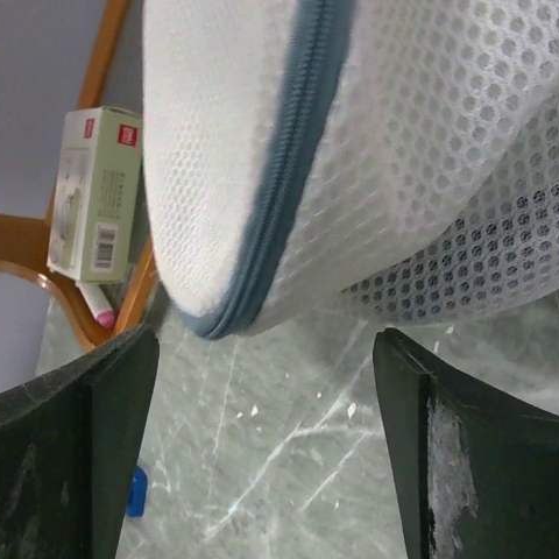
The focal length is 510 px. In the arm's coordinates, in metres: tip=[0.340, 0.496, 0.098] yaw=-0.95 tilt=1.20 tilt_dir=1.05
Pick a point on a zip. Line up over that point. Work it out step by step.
Zip: at (320, 37)
Going straight down, the gripper lands at: (264, 340)
Gap right in the image ≈ 0.059 m
Gap up in the image ≈ 0.050 m
Image right, in the arm's axes = (cos(yaw), sin(yaw)) = (cos(-0.95), sin(-0.95)) = (0.582, -0.813)
Image up, in the arm's axes = (-sin(yaw), cos(yaw)) = (0.813, 0.582)
Move = gap right × image right + gap up × image up = 0.059 × (0.582, -0.813) + 0.050 × (0.813, 0.582) = (0.075, -0.019) m
New position = tip + move = (0.340, 0.496) + (0.075, -0.019) = (0.415, 0.477) m
Length of the move = √(0.075² + (-0.019)²) = 0.077 m
Lined up already (within 0.02 m)? 0.077 ≥ 0.02, so no
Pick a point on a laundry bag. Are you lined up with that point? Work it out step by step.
Laundry bag: at (414, 151)
Going straight down, the gripper lands at: (264, 340)
Gap right in the image ≈ 0.065 m
Gap up in the image ≈ 0.034 m
Image right, in the arm's axes = (cos(yaw), sin(yaw)) = (cos(-0.95), sin(-0.95)) = (0.582, -0.813)
Image up, in the arm's axes = (-sin(yaw), cos(yaw)) = (0.813, 0.582)
Move = gap right × image right + gap up × image up = 0.065 × (0.582, -0.813) + 0.034 × (0.813, 0.582) = (0.065, -0.033) m
New position = tip + move = (0.340, 0.496) + (0.065, -0.033) = (0.405, 0.463) m
Length of the move = √(0.065² + (-0.033)²) = 0.073 m
Lined up (within 0.02 m)? 0.073 ≥ 0.02, so no
